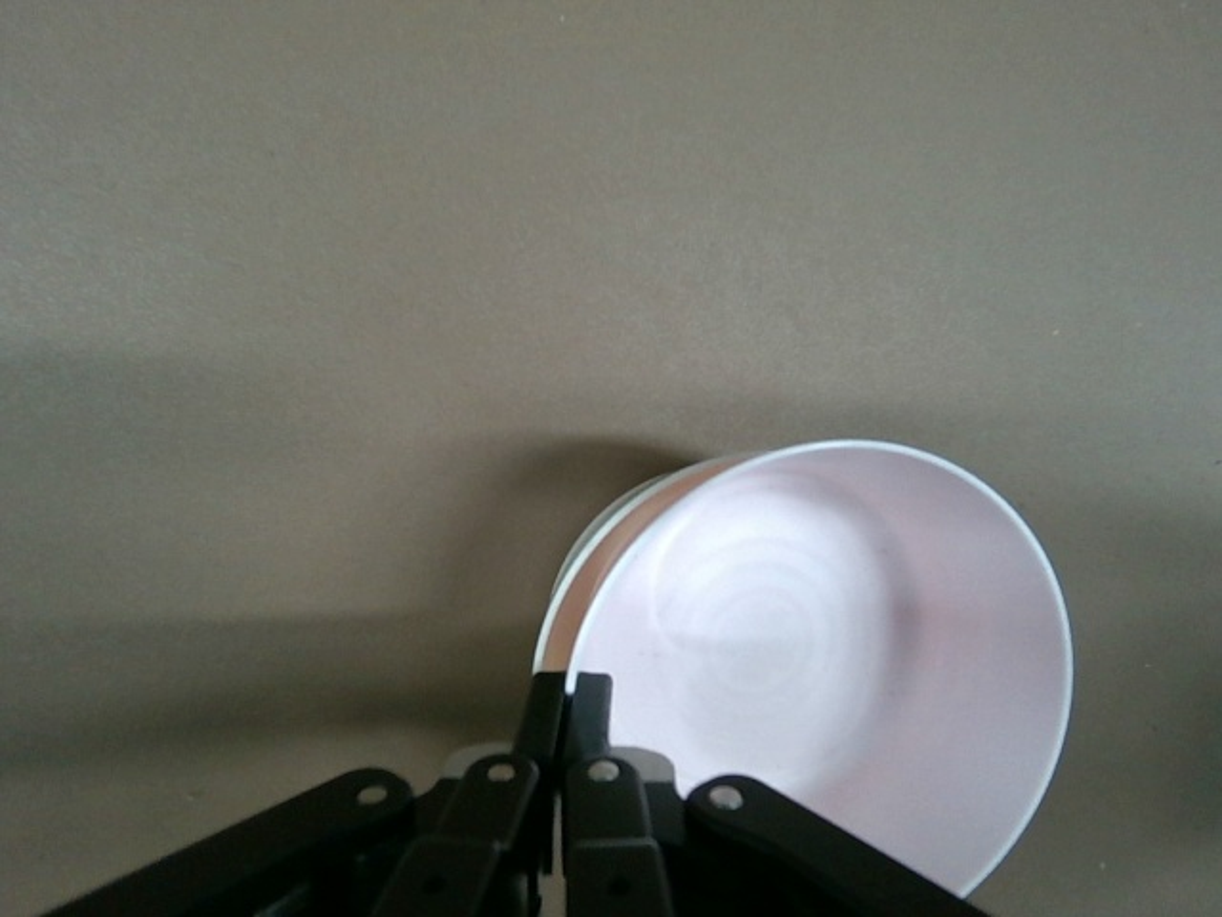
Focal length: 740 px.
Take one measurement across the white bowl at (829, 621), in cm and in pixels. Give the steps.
Actual span ~ 12.1 cm
Edges: (585, 541), (1065, 718)
Apparent span = sqrt((1065 - 585)**2 + (718 - 541)**2) = 512 px
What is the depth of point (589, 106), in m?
0.20
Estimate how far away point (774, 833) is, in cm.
10.3
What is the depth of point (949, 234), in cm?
23.5
